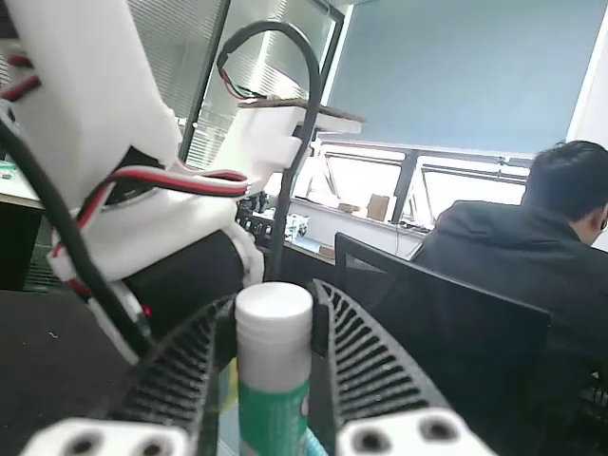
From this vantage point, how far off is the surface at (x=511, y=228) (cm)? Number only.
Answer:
84.0
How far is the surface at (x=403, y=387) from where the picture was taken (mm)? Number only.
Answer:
87
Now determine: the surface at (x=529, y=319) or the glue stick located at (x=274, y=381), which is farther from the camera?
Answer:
surface at (x=529, y=319)
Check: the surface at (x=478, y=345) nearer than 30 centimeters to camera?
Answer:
nope
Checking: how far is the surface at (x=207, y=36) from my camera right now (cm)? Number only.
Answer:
311.0
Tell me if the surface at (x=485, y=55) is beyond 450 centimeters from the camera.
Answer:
nope
